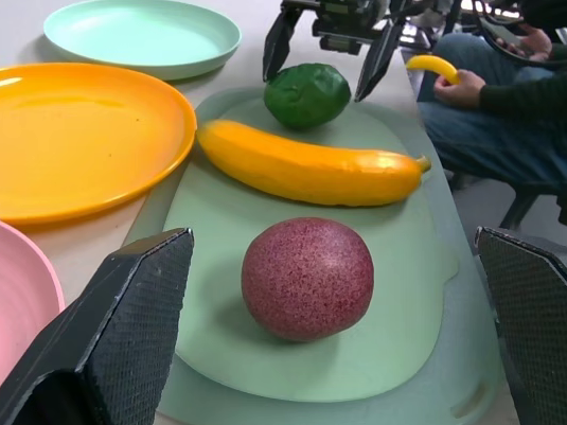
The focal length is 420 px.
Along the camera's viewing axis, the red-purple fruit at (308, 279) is 18 cm out.
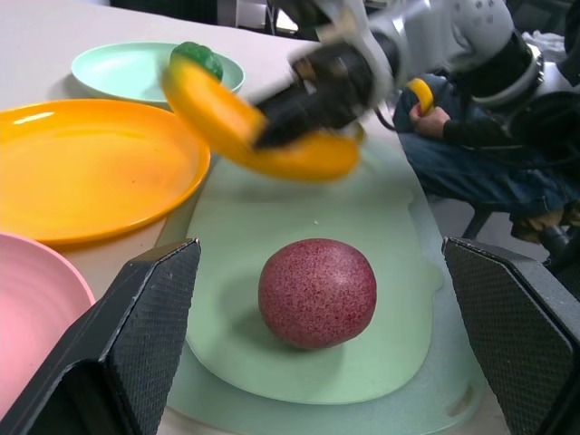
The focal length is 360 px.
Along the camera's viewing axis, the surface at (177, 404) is 17 cm out.
